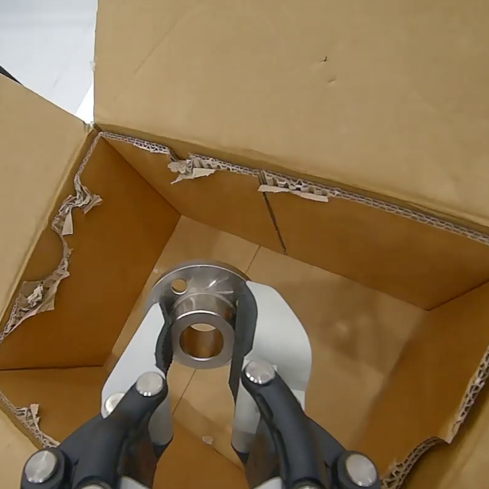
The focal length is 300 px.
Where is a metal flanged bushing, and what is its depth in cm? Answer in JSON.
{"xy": [197, 295], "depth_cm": 12.9}
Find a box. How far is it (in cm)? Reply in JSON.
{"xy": [378, 150], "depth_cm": 14.7}
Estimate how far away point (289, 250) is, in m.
0.31
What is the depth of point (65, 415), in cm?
24.4
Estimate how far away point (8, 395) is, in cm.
22.8
